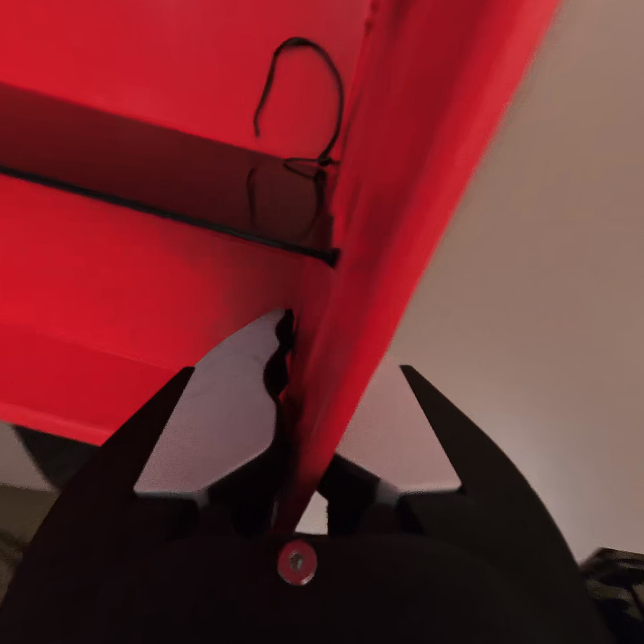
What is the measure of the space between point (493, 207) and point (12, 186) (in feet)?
0.698

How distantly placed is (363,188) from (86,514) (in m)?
0.082

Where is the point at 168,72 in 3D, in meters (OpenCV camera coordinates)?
(-0.057, -0.092, 0.122)

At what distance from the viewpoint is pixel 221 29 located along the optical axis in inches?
4.50

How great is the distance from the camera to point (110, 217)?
15.2 cm

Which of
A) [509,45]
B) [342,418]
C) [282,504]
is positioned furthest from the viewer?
[282,504]

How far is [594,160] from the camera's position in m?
0.125

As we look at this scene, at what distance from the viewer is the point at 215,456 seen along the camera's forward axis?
0.225ft

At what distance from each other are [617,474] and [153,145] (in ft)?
1.021

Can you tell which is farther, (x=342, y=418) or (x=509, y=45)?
(x=342, y=418)

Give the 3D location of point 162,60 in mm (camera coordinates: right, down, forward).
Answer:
(-59, -95, 120)

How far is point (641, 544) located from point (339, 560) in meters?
0.361

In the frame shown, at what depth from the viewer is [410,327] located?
171mm

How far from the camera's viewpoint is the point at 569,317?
161mm

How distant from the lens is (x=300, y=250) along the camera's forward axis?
8.3 centimetres

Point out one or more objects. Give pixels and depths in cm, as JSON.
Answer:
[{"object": "red bin", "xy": [373, 235], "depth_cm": 5.9}, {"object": "dark divider", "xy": [112, 179], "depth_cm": 9.7}]

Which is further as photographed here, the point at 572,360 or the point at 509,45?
the point at 572,360

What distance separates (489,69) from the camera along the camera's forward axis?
0.127ft
